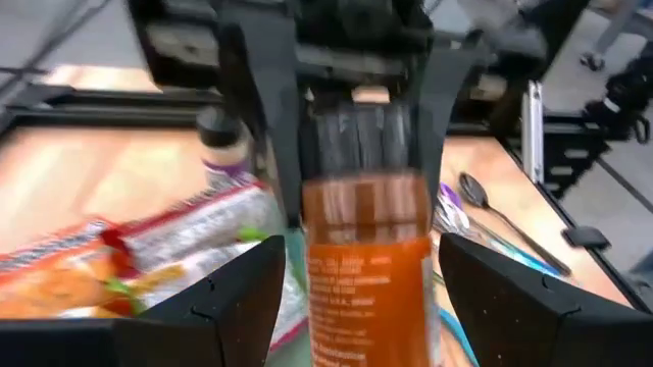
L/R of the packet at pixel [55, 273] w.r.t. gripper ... left
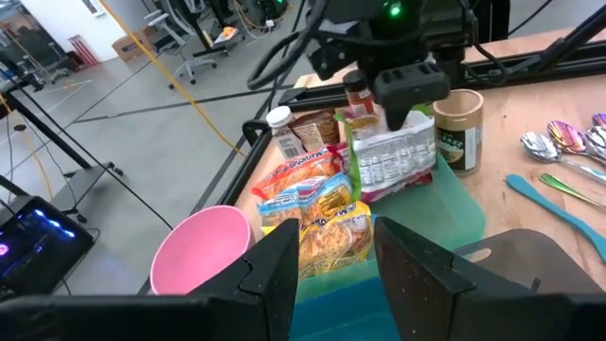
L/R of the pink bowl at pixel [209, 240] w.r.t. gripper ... left
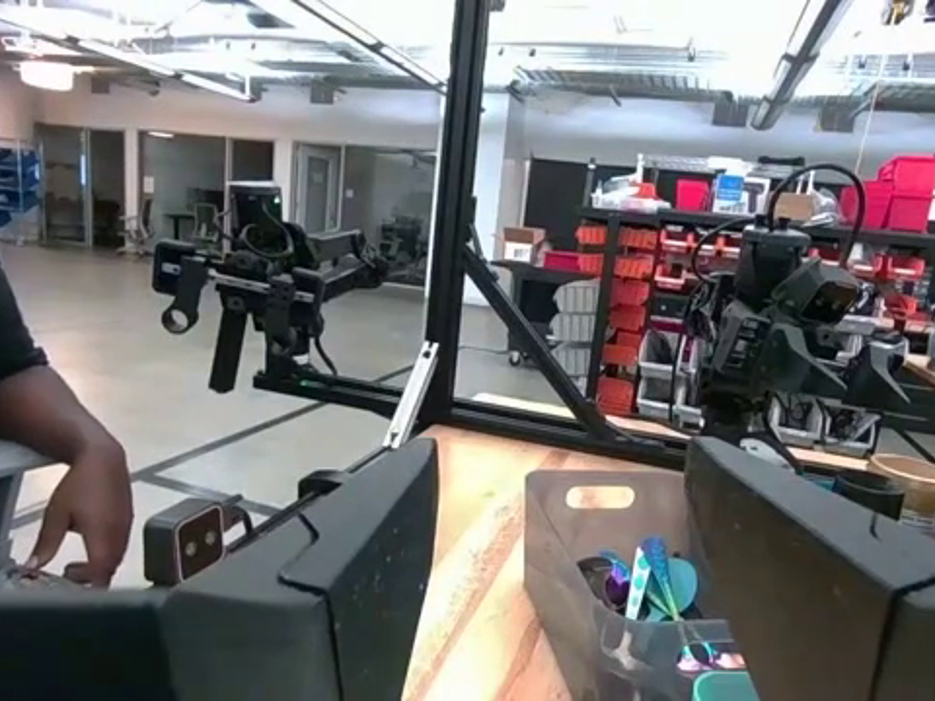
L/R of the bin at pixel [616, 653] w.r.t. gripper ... right
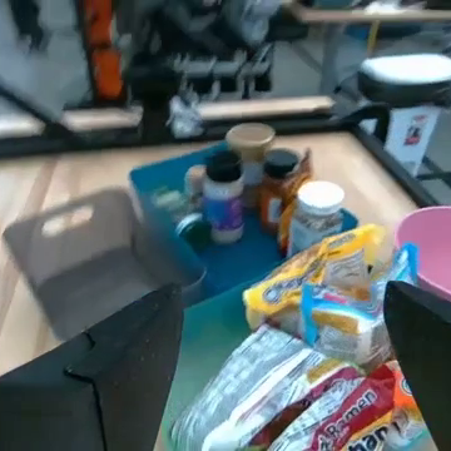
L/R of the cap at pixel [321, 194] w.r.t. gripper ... right
